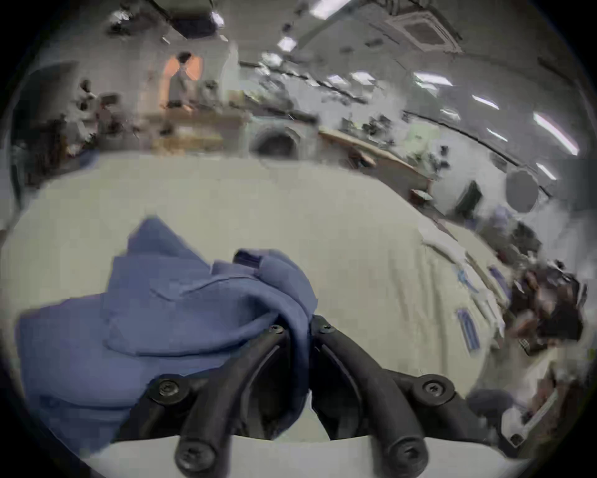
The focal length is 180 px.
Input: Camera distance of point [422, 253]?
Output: 52.3 cm.
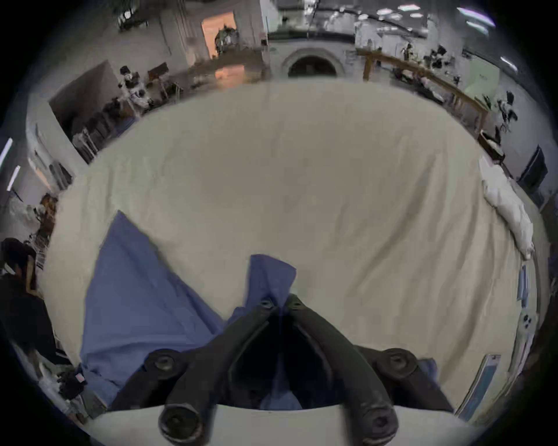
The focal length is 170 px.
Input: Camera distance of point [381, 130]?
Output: 27.5 cm.
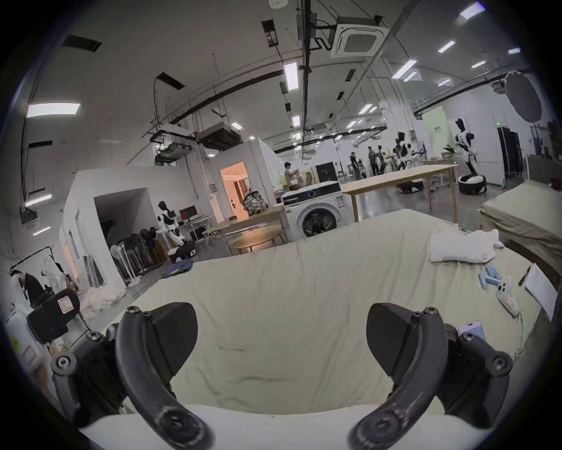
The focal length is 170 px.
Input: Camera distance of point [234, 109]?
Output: 647.6 cm.
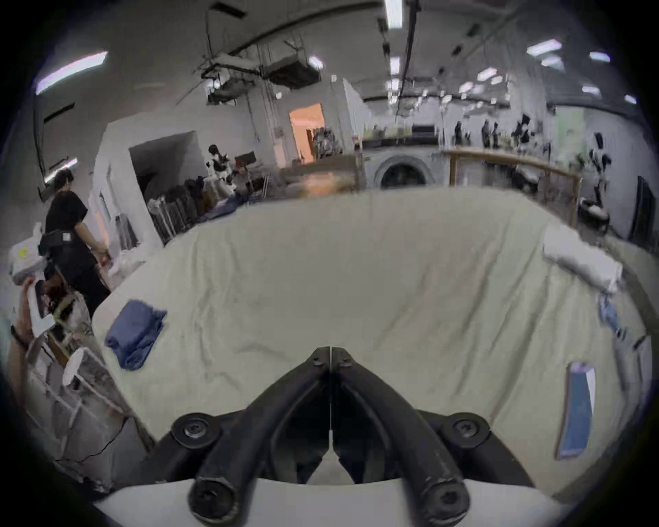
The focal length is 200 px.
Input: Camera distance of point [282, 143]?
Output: 572.5 cm.
